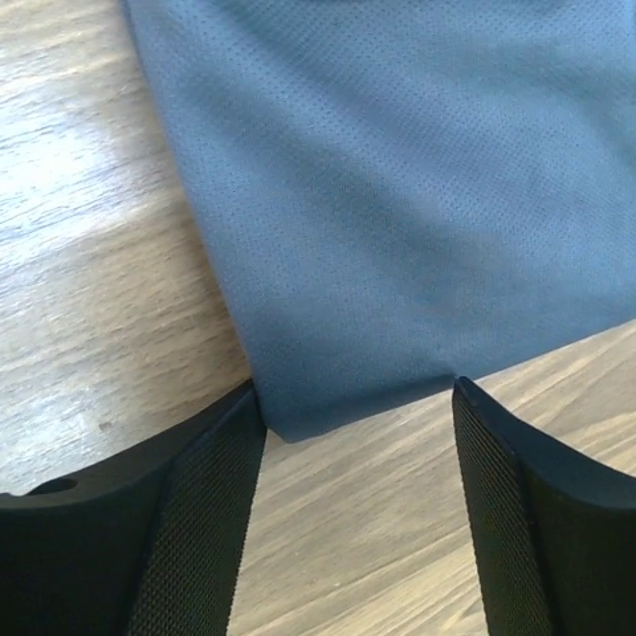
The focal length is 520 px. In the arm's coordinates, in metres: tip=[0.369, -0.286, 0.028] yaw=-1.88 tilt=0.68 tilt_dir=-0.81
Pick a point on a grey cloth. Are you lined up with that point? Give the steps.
Grey cloth: at (437, 191)
Going straight down, the gripper lands at: (353, 385)
Gap right in the picture ≈ 0.024 m
Gap up in the picture ≈ 0.055 m
Picture right, in the arm's axes = (cos(yaw), sin(yaw)) = (cos(-1.88), sin(-1.88)) = (-0.304, -0.953)
Picture up, in the arm's axes = (-sin(yaw), cos(yaw)) = (0.953, -0.304)
Move = gap right × picture right + gap up × picture up = 0.024 × (-0.304, -0.953) + 0.055 × (0.953, -0.304) = (0.045, -0.040) m
New position = tip + move = (0.369, -0.286) + (0.045, -0.040) = (0.414, -0.326) m
Distance to move = √(0.045² + (-0.040)²) = 0.060 m
Lined up (within 0.02 m)? 0.060 ≥ 0.02, so no
